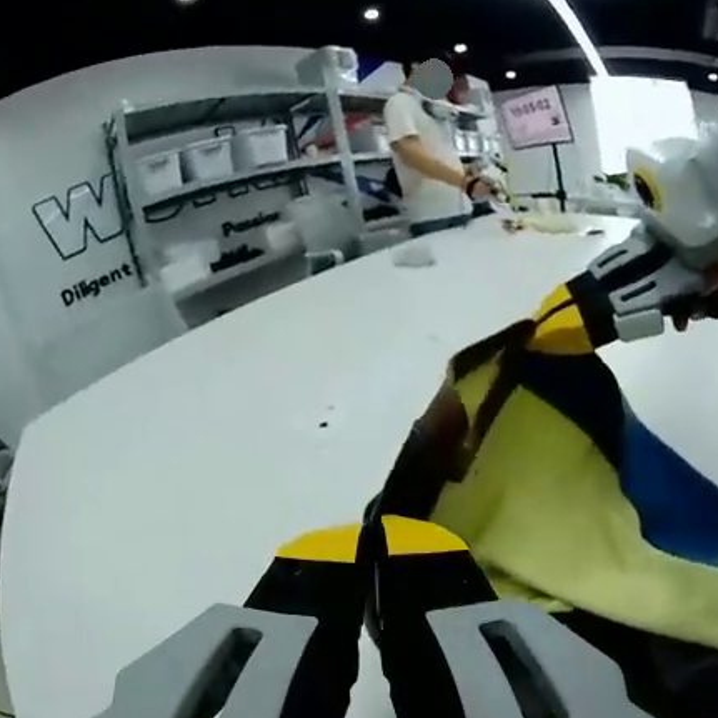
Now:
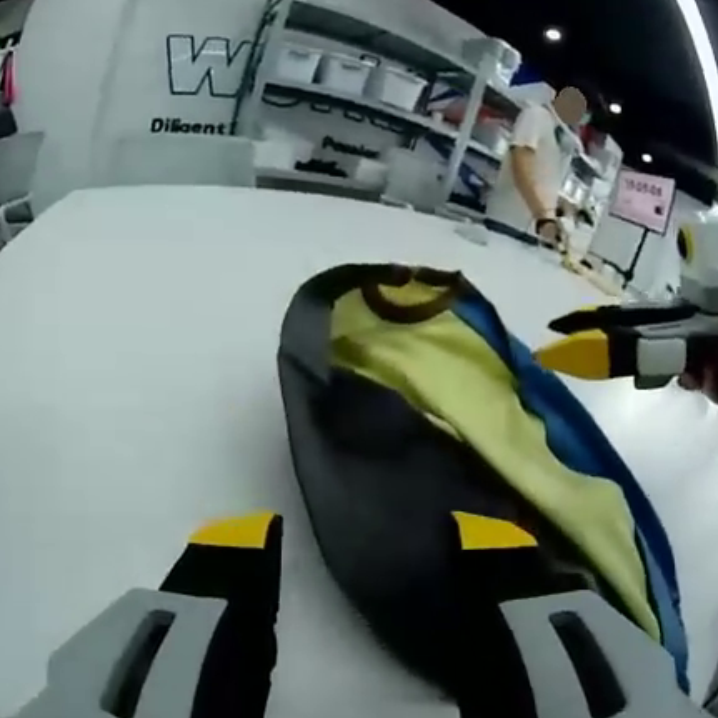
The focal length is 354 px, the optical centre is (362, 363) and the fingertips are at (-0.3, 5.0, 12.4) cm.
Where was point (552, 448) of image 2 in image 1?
[649, 538]
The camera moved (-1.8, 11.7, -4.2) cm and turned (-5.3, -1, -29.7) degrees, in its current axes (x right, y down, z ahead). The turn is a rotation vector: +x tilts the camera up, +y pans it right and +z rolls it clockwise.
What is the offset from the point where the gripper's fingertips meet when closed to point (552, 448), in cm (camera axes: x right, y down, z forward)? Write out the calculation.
Same point in image 1: (649, 538)
Lens distortion: too large to triangulate
Estimated depth ~ 22.5 cm
Right of the camera ~ 13.7 cm
Down from the camera ~ 6.2 cm
From the fingertips = (right, down, depth) - fingertips = (13.7, 6.2, 22.5) - (-0.3, 5.0, 12.4) = (14.0, 1.2, 10.1) cm
Between the fingers? no
